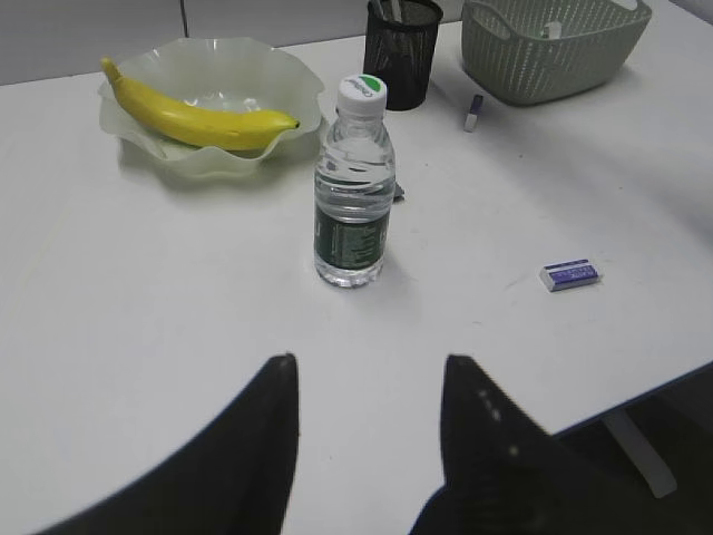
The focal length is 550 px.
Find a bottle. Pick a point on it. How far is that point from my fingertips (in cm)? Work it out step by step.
Where the fingertips would meet: at (367, 391), depth ≈ 12.0 cm
Bottle: at (354, 173), depth ≈ 36.9 cm
Forward = object depth - fingertip depth = 36.9 - 12.0 = 24.9 cm
Right of the fingertips ≈ -0.4 cm
Down from the fingertips ≈ -8.1 cm
Total distance = sqrt(forward^2 + right^2 + down^2) = sqrt(24.9^2 + (-0.4)^2 + (-8.1)^2) = 26.2 cm
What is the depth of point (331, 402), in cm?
38.3
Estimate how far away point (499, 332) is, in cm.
43.4
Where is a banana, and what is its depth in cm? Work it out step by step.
Position in the image: (198, 127)
Edges: (114, 90), (272, 139)
Apparent size = sqrt((272 - 114)^2 + (139 - 90)^2) = 165 px
Actual size ≈ 15.7 cm
Depth = focal length * actual size / apparent size = 550 * 15.7 / 165 = 52.3 cm
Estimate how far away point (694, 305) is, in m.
0.46
